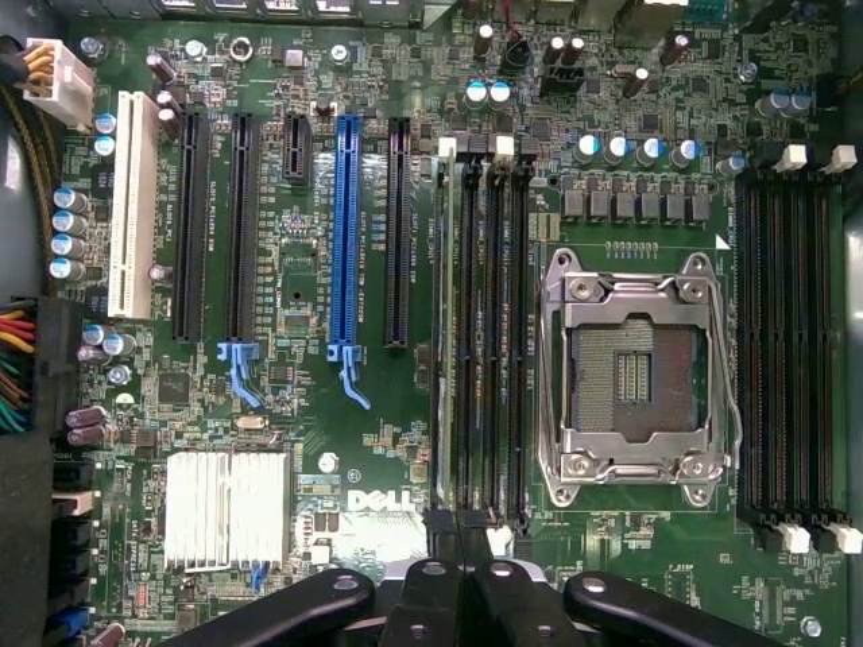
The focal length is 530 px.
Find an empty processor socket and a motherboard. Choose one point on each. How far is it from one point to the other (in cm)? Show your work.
Empty processor socket: at (635, 364), depth: about 21.2 cm
Motherboard: at (312, 445), depth: about 20.9 cm
Offset in the image plane: about 13.3 cm
Depth offset = 21.2 - 20.9 = 0.3 cm
Distance = sqrt(offset in the image plane^2 + depth offset^2) = sqrt(13.3^2 + 0.3^2) = 13.3 cm
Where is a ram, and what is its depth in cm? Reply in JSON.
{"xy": [441, 339], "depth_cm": 21.1}
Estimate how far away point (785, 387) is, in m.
0.216
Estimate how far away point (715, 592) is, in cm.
21.2
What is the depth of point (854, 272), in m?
0.218
